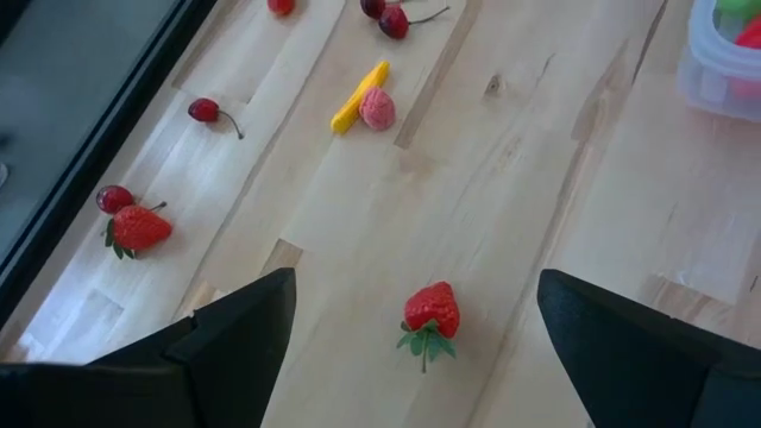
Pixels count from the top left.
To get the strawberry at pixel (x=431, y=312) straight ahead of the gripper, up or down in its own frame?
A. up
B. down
B
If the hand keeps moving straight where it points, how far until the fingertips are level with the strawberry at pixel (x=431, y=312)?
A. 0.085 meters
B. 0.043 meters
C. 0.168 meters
A
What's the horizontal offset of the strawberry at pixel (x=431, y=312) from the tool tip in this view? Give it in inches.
0.6 inches to the right
